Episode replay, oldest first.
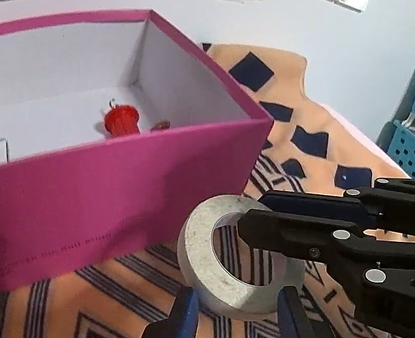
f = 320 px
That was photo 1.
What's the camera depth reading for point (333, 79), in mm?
606 millimetres
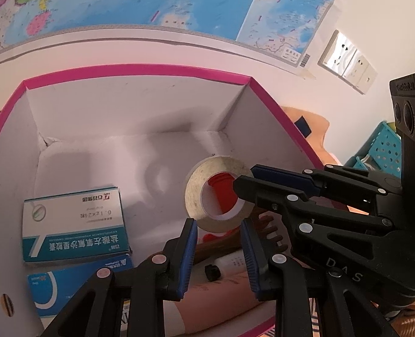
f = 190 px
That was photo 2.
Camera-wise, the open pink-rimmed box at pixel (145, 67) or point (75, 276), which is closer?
point (75, 276)
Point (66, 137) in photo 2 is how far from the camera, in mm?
199 millimetres
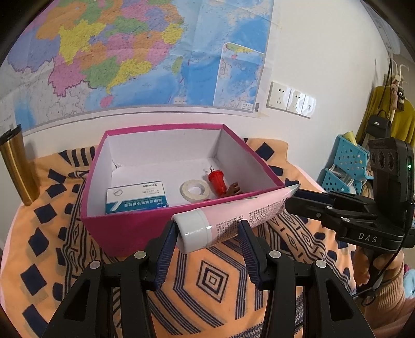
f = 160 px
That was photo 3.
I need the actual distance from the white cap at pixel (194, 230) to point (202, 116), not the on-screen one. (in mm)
363 millimetres
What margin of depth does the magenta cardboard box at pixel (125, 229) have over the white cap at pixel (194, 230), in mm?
59 millimetres
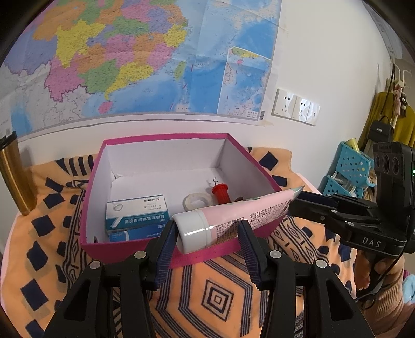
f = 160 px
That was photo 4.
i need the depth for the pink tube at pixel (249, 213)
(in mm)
129 millimetres
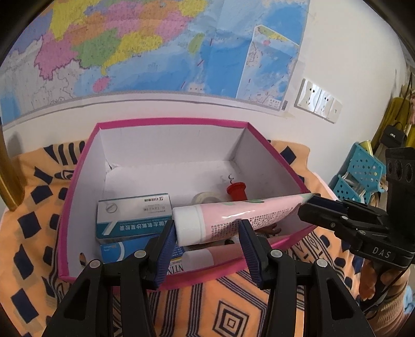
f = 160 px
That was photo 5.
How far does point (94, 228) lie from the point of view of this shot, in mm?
174 millimetres
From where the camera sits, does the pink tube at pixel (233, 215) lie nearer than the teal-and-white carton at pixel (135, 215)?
yes
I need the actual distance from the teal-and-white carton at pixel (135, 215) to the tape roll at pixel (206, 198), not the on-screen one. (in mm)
125 millimetres
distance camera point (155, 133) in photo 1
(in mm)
161 millimetres
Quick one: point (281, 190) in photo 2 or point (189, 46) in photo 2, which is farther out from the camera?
point (189, 46) in photo 2
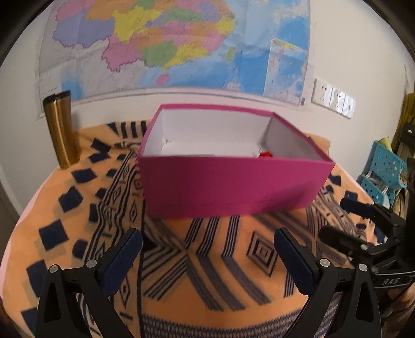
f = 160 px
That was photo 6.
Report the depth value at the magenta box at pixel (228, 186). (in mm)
198 millimetres
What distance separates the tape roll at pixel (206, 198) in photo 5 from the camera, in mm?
279 millimetres
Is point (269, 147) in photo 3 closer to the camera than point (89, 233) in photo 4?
no
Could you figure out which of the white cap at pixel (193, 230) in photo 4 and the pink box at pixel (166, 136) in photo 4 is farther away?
the pink box
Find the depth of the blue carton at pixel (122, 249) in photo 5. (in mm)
163 millimetres
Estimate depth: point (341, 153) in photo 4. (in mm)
650 millimetres
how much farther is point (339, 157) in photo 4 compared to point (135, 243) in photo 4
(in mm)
543 millimetres
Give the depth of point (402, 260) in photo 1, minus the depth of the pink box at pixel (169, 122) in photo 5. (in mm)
-165 millimetres
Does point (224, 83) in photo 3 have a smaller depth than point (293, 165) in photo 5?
yes
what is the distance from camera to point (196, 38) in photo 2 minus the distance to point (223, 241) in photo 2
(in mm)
29 millimetres
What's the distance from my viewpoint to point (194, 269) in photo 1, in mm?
118 millimetres
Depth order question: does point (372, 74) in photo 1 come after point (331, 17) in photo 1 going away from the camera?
yes
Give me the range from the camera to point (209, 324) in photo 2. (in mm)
90 millimetres
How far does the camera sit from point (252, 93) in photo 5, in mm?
305 millimetres
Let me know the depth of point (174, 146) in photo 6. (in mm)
381 millimetres
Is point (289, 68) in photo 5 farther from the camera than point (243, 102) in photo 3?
no
